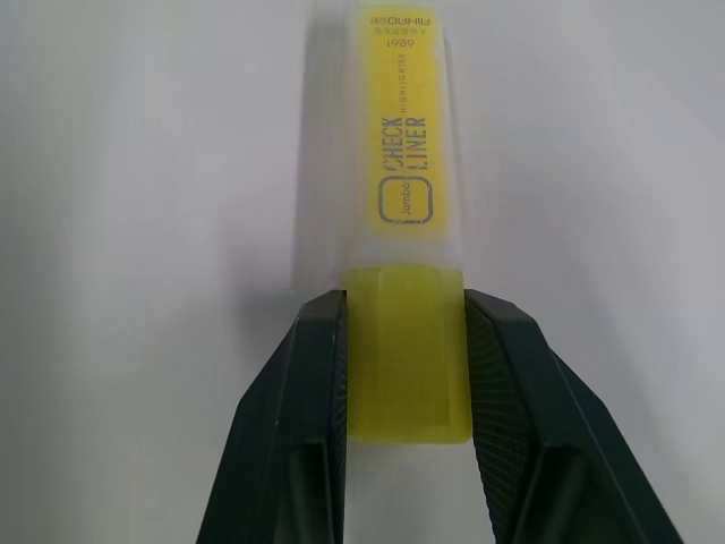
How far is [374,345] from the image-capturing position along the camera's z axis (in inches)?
3.43

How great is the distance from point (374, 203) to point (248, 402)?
50 millimetres

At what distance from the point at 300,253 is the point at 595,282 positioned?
0.08 m

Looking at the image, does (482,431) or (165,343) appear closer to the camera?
(482,431)

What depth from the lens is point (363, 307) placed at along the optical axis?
9.0 cm

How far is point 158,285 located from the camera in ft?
0.37

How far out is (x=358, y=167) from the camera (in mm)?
99

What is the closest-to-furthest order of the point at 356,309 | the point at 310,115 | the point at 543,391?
the point at 543,391 < the point at 356,309 < the point at 310,115

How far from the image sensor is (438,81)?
0.11m

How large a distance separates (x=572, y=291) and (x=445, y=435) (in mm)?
57

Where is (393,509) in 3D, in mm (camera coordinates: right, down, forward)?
(7, 48, 90)

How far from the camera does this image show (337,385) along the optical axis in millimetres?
69

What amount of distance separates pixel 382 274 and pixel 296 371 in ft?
0.10

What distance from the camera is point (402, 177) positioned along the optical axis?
3.85 inches

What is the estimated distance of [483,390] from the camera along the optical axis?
0.08 metres

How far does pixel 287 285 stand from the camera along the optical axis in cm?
11.5

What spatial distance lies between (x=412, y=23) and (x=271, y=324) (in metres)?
0.08

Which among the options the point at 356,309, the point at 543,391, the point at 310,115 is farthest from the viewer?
the point at 310,115

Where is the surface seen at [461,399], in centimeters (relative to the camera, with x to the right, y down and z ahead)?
(2.0, 2.4, 8.4)

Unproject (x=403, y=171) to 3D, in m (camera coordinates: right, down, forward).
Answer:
(0.010, -0.022, 0.098)

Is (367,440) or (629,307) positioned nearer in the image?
(367,440)

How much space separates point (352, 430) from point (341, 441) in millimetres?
13

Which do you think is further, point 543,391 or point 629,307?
point 629,307
